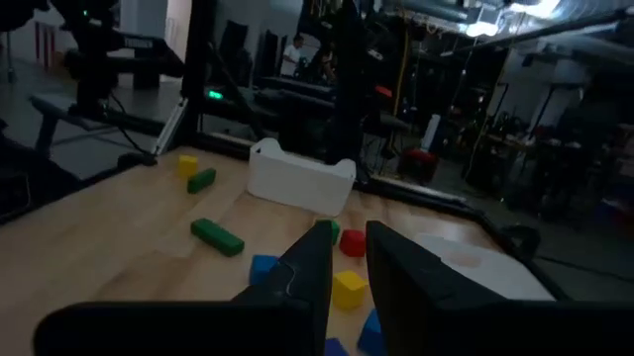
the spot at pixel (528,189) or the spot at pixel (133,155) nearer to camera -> Comparing the spot at pixel (528,189) and the spot at pixel (133,155), the smaller distance from the camera belongs to the spot at pixel (133,155).
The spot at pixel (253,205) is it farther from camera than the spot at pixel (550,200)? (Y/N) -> N
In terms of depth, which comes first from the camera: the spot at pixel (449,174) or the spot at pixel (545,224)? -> Weighing the spot at pixel (449,174) against the spot at pixel (545,224) for camera distance, the nearer is the spot at pixel (545,224).
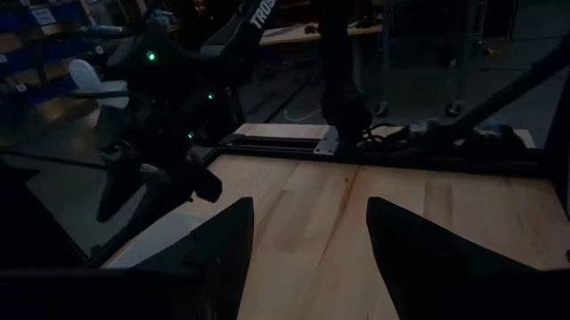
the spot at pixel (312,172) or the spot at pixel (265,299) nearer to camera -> Comparing the spot at pixel (312,172) and the spot at pixel (265,299), the smaller distance from the camera belongs to the spot at pixel (265,299).
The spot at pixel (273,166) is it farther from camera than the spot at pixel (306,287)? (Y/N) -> Y
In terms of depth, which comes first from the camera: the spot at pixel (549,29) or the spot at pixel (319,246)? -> Weighing the spot at pixel (549,29) against the spot at pixel (319,246) for camera distance, the nearer is the spot at pixel (319,246).
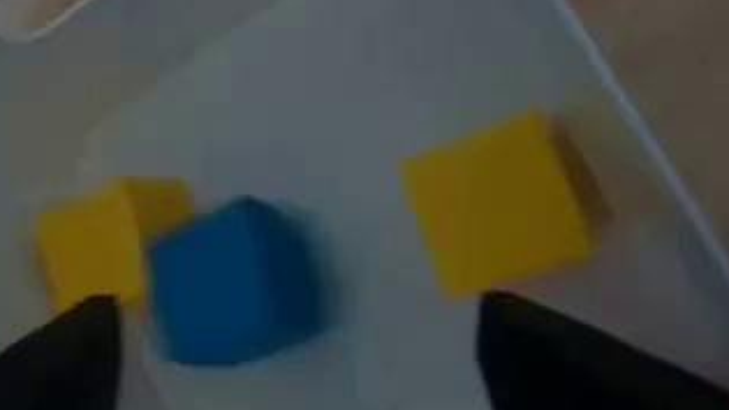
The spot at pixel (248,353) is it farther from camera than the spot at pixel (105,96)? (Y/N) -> N
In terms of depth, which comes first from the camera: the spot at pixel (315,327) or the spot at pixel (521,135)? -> Weighing the spot at pixel (315,327) against the spot at pixel (521,135) for camera distance, the nearer is the spot at pixel (521,135).
